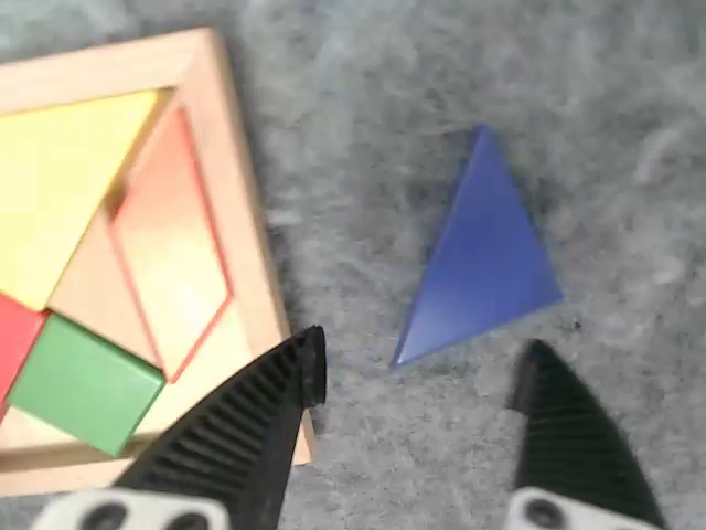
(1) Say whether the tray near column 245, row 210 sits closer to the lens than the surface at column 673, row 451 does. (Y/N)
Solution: Y
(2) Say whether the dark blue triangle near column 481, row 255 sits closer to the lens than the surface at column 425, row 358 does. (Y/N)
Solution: Y
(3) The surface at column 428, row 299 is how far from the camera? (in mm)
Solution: 136mm
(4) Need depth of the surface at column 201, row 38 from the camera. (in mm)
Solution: 112mm
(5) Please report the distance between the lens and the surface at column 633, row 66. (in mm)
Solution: 118mm
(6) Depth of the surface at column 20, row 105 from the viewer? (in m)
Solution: 0.118m
